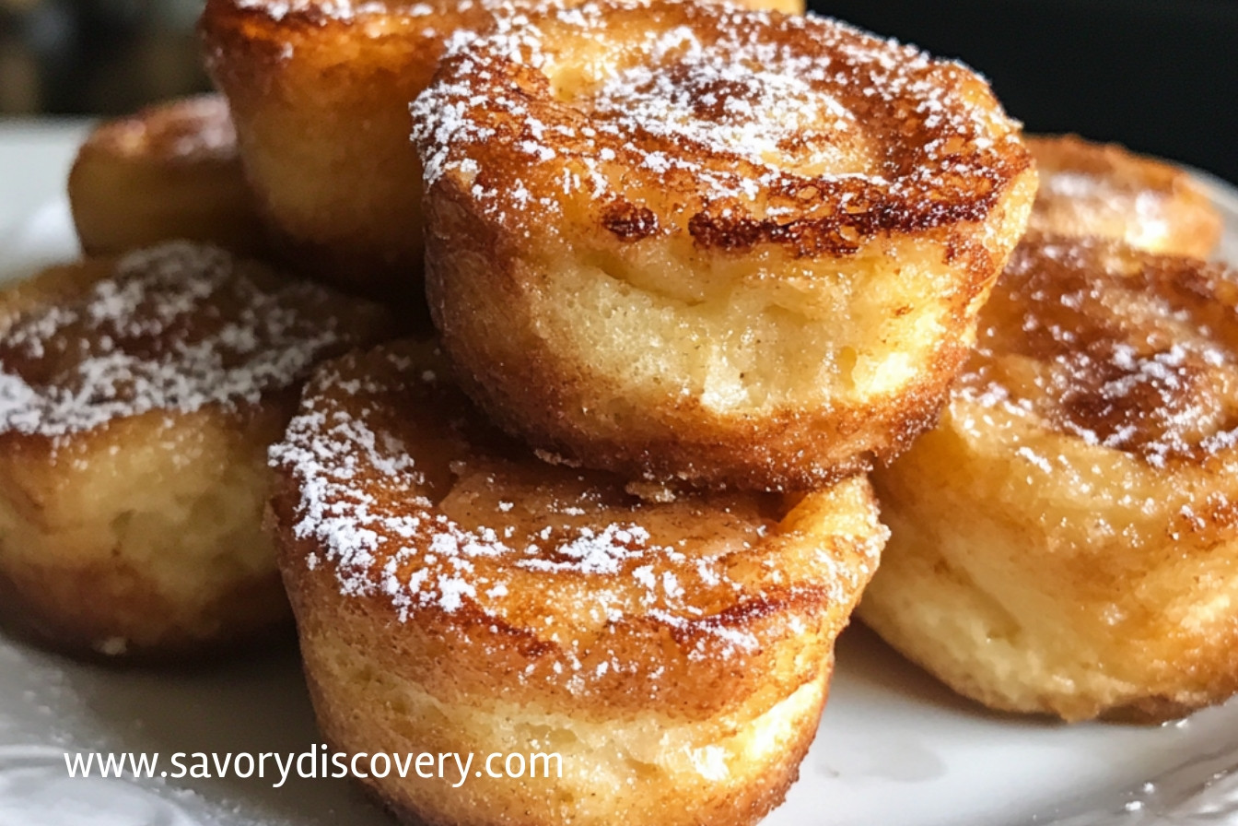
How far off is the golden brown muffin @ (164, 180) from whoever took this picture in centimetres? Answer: 41.2 centimetres
